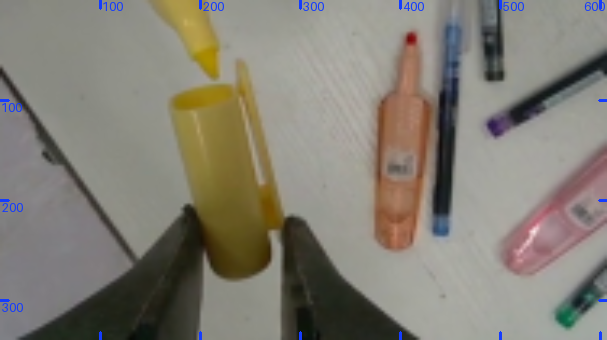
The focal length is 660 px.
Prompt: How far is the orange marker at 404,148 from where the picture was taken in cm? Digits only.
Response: 34

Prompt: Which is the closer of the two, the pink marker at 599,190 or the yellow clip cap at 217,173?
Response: yellow clip cap

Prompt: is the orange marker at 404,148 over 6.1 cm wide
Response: No.

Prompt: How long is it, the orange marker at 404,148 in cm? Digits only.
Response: 12

